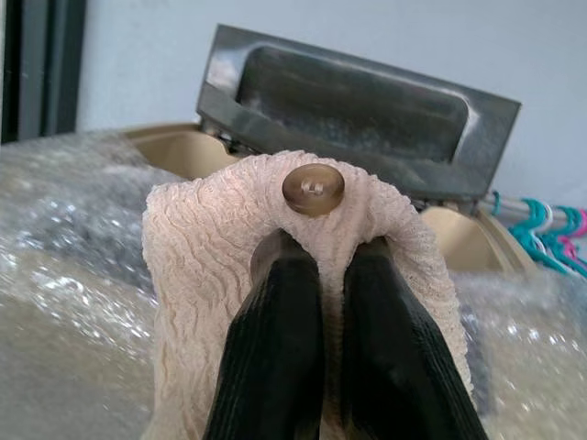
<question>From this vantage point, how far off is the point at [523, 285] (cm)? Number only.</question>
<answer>26.3</answer>
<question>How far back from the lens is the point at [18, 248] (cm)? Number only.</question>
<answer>21.5</answer>
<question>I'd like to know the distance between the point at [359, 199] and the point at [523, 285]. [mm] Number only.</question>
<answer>240</answer>
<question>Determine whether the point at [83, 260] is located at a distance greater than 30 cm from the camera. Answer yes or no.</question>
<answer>no</answer>
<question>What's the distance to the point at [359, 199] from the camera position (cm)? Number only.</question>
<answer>8.3</answer>
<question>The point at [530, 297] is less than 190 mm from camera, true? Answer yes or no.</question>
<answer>no</answer>
